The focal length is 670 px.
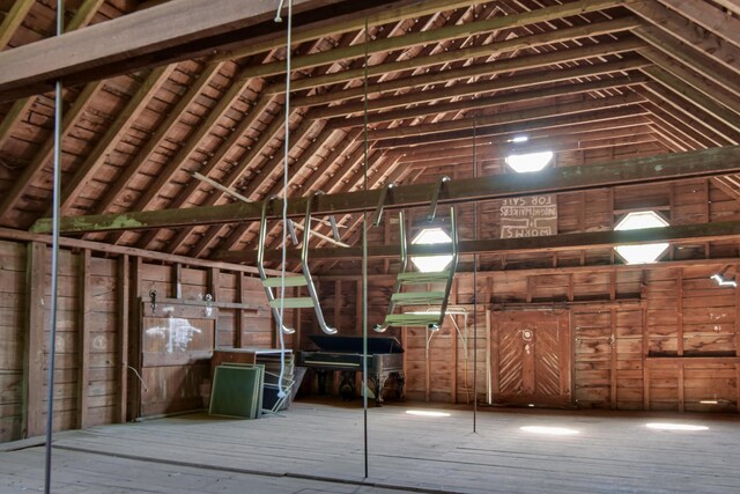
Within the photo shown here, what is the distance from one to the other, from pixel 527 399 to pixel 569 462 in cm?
497

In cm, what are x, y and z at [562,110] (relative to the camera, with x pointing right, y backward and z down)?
(257, -891, -182)

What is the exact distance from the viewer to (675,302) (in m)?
10.4

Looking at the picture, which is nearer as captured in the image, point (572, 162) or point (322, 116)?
point (322, 116)

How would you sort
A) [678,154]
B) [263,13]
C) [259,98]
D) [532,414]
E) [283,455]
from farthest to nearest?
[532,414] → [259,98] → [283,455] → [678,154] → [263,13]

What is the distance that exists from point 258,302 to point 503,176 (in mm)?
7021

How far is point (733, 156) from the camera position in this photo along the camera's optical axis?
4.80 meters

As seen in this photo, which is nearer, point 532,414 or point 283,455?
point 283,455

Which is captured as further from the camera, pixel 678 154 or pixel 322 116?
pixel 322 116

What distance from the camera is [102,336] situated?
8.74m

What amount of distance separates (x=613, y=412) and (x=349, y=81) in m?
6.50

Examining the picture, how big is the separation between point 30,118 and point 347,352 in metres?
6.86

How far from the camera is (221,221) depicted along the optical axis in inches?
254

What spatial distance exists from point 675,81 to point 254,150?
4.97m

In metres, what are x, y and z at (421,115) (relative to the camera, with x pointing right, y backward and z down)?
(0.69, -8.99, -1.78)

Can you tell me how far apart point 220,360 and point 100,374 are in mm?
1903

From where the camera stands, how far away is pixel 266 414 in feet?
32.0

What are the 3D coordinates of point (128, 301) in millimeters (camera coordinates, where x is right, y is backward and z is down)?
(-3305, -9148, 745)

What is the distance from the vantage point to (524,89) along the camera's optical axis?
30.2 feet

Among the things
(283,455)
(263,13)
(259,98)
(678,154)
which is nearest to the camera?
(263,13)

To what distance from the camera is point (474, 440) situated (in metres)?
7.61

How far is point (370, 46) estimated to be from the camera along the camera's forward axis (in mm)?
6938

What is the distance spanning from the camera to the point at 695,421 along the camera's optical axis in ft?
30.5
